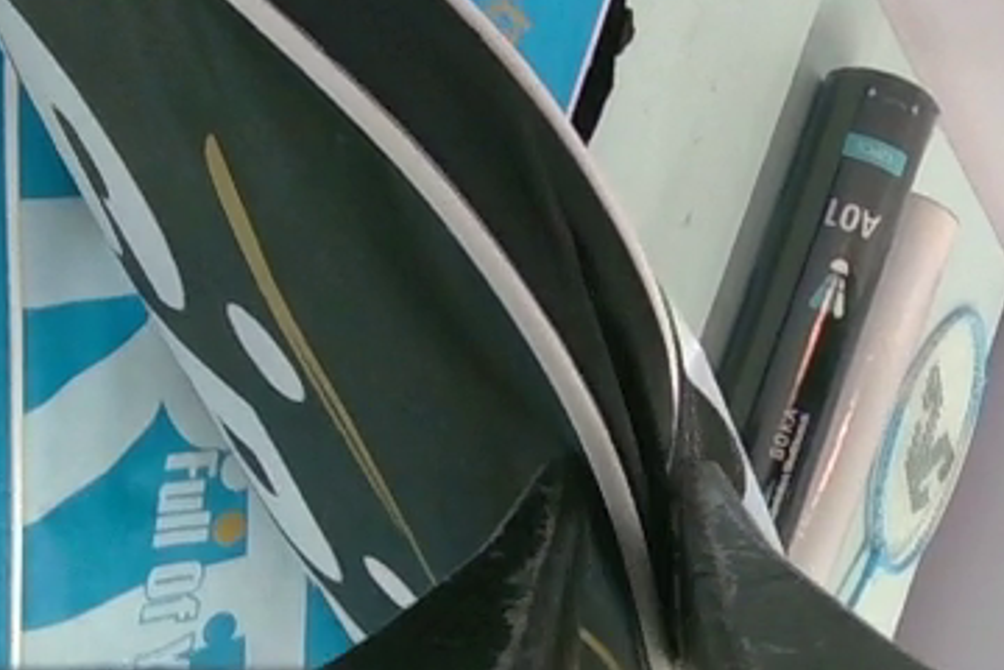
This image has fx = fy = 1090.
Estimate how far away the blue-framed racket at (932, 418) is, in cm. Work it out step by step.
Real span ≈ 24.3 cm
Opposite edges: (880, 576), (969, 308)
Apparent span = sqrt((969 - 880)^2 + (576 - 308)^2) = 282 px
Distance from the camera = focal length * real span / apparent span = 1090 * 24.3 / 282 = 93.9 cm
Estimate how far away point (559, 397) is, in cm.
13.4
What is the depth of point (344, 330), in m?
0.169
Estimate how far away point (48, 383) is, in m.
0.281
